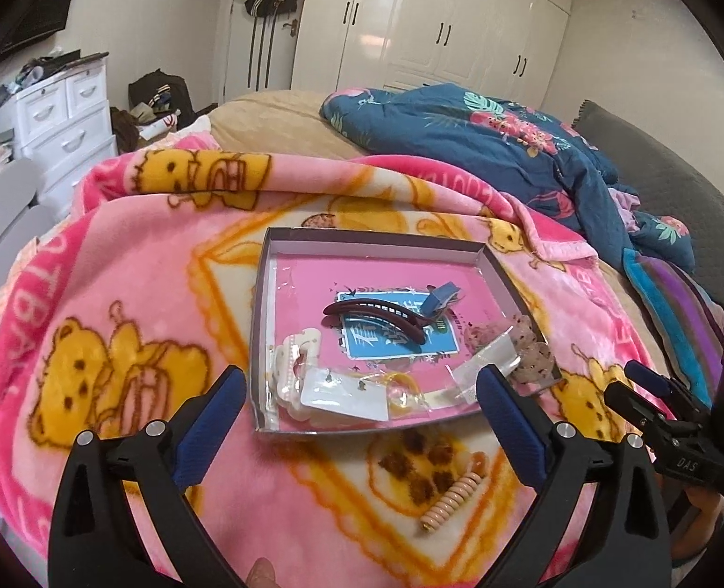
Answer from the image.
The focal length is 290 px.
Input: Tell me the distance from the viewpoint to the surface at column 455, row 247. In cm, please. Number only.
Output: 38.8
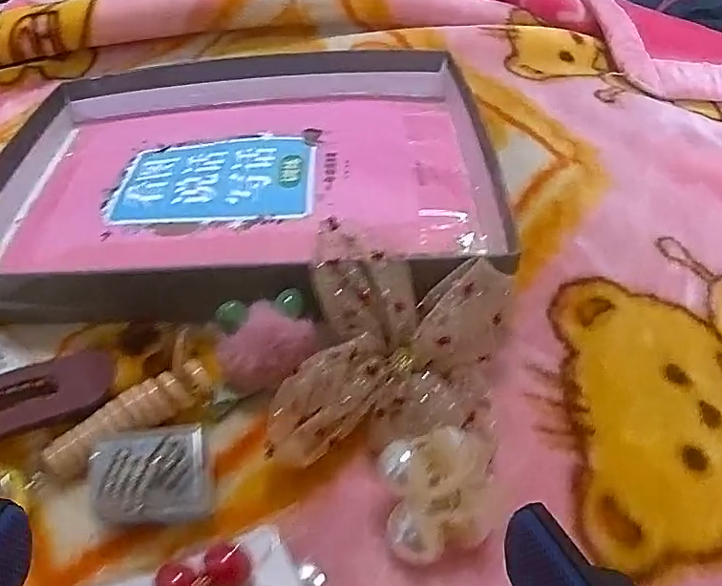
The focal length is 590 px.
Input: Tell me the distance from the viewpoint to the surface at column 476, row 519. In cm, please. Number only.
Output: 18.8
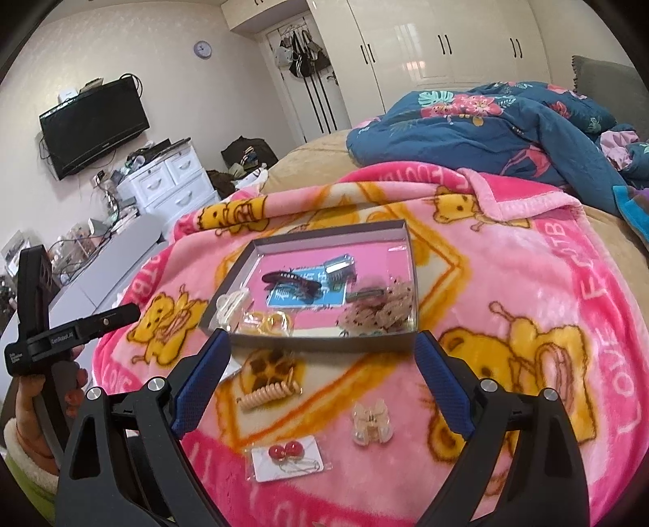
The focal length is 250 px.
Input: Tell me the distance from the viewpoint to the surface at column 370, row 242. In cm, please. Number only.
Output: 43.7
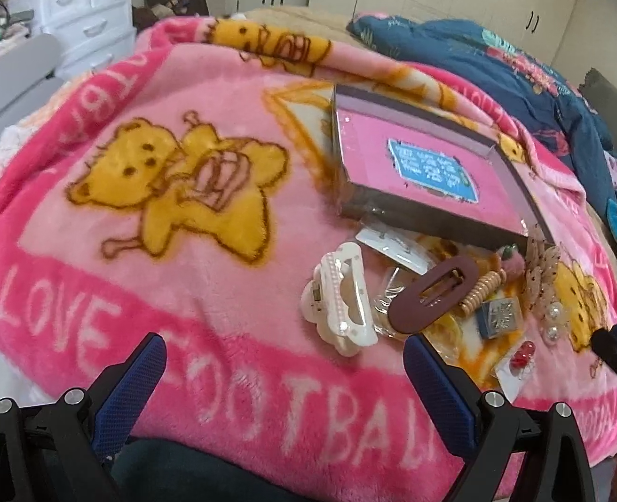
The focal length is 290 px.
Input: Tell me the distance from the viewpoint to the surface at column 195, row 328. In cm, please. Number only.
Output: 17.4
